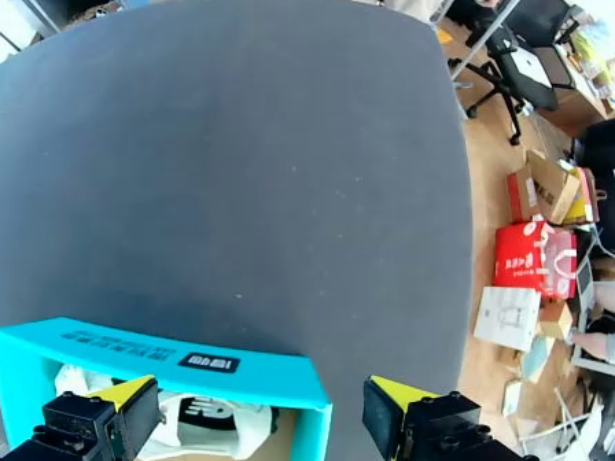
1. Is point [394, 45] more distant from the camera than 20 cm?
Yes.
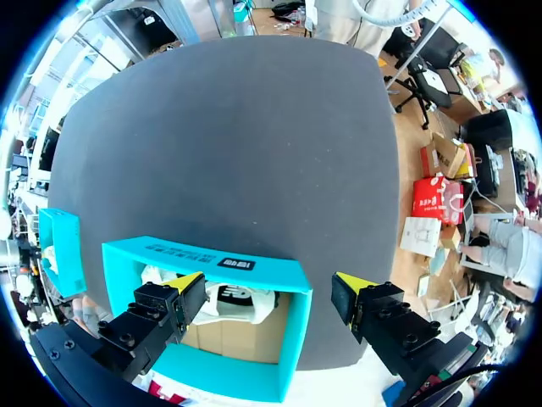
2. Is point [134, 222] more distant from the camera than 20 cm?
Yes.
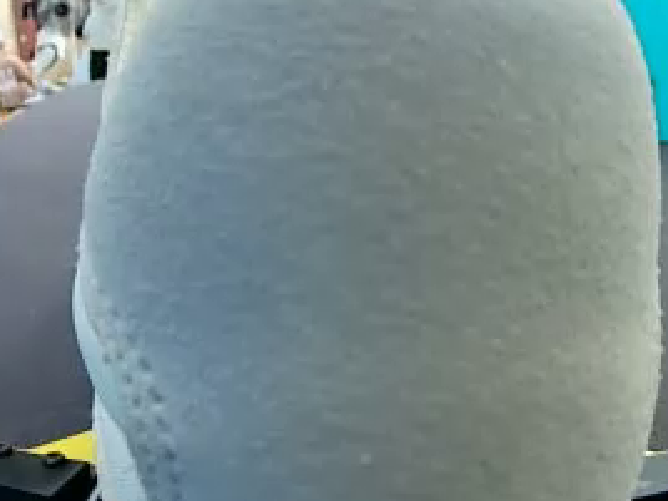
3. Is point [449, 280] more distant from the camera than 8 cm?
No.
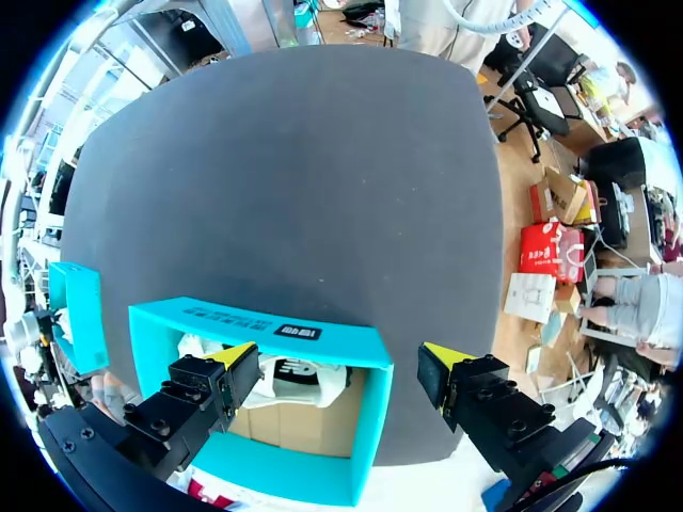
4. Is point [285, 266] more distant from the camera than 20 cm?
Yes.
